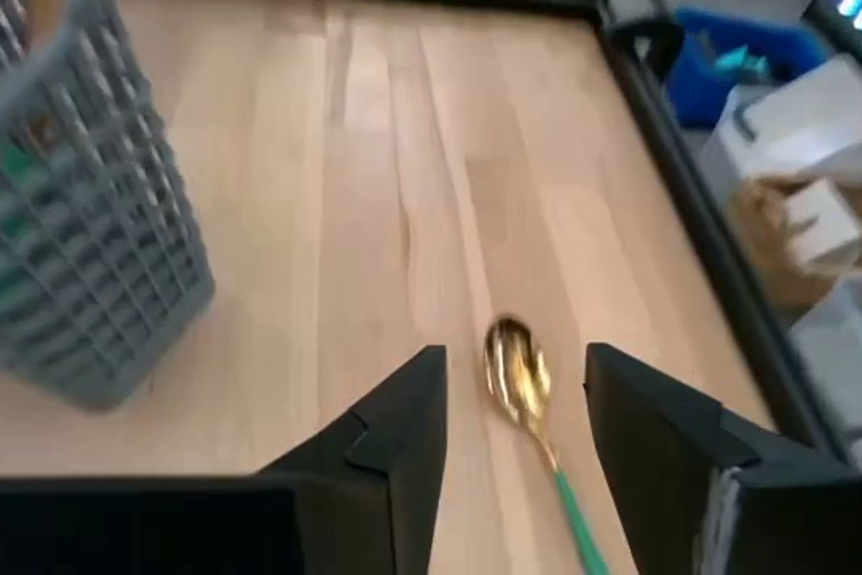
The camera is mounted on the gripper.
Query: Distance from the jaw tips to the spoon at [516, 384] along the approach axis?
Result: The fingertips would draw even with the spoon at [516, 384] after a forward move of 0.131 metres.
Query: Tell me whether the spoon at [516, 384] is left or right of the end effector.
Result: For alignment with the spoon at [516, 384], the direction of travel is right.
Query: you need to point at the spoon at [516, 384] - up or down in your camera picture?
Result: In my own camera frame, to point at the spoon at [516, 384] I have to go down.
